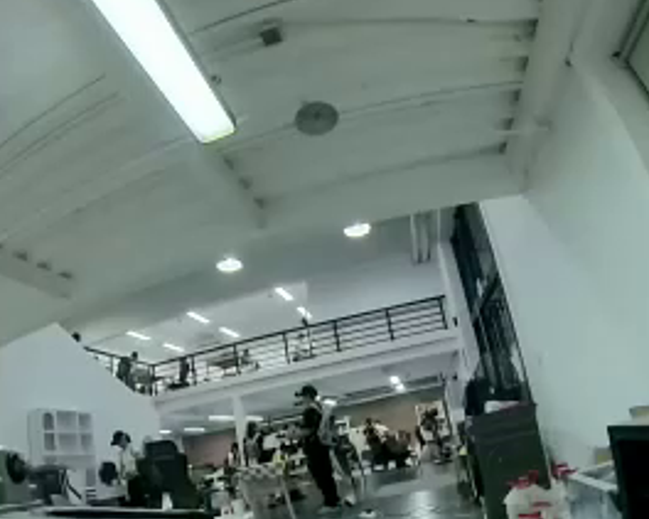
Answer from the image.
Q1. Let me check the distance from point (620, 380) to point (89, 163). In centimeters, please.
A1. 319.3 centimeters.

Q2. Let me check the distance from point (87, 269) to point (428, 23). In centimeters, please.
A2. 298.2 centimeters.

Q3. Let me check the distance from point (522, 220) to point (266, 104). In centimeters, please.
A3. 199.6 centimeters.

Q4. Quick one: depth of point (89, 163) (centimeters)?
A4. 213.0 centimeters.

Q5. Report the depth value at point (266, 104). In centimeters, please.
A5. 205.2 centimeters.

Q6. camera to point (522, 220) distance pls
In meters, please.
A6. 2.687 meters.

